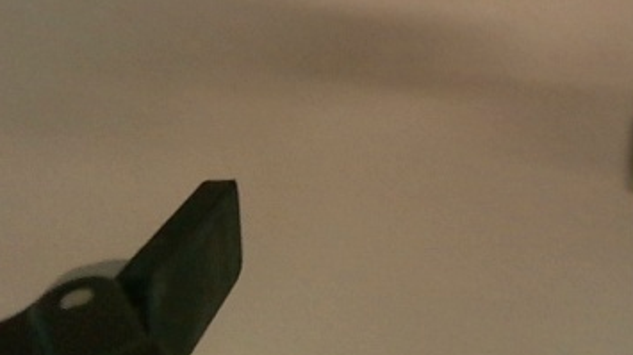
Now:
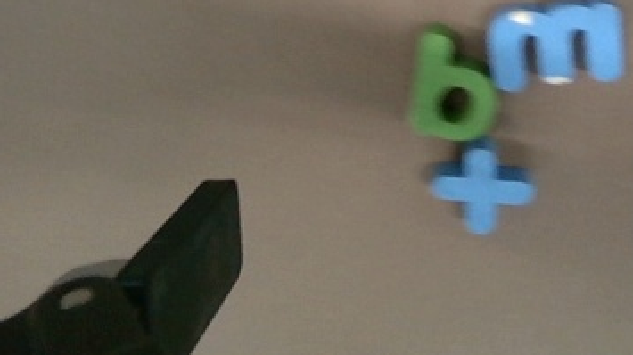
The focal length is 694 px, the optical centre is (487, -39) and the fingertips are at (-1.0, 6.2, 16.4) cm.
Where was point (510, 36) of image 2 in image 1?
out of view
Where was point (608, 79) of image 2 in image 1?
out of view
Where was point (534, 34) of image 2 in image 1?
out of view
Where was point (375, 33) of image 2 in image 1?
[600, 128]
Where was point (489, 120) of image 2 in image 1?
out of view
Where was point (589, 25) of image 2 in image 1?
out of view
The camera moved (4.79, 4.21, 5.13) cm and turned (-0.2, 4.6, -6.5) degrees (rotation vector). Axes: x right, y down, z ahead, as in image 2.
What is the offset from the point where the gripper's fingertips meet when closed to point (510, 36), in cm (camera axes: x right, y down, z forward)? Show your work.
Match in image 1: out of view, so can't triangulate
Estimated depth ≈ 19.3 cm
Right of the camera = (x - centre x) × depth / focal length = (510 - 487) × 19.3 / 694 = 0.6 cm
Down from the camera = (y - centre y) × depth / focal length = (36 - (-39)) × 19.3 / 694 = 2.1 cm
Offset = (right, down, depth) - fingertips = (0.6, 2.1, 19.3) - (-1.0, 6.2, 16.4) = (1.6, -4.1, 2.9) cm
Between the fingers? no
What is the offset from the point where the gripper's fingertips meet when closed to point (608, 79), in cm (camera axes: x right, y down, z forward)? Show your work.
Match in image 1: out of view, so can't triangulate
Estimated depth ≈ 19.6 cm
Right of the camera = (x - centre x) × depth / focal length = (608 - 487) × 19.6 / 694 = 3.4 cm
Down from the camera = (y - centre y) × depth / focal length = (79 - (-39)) × 19.6 / 694 = 3.3 cm
Offset = (right, down, depth) - fingertips = (3.4, 3.3, 19.6) - (-1.0, 6.2, 16.4) = (4.4, -2.9, 3.2) cm
Between the fingers? no
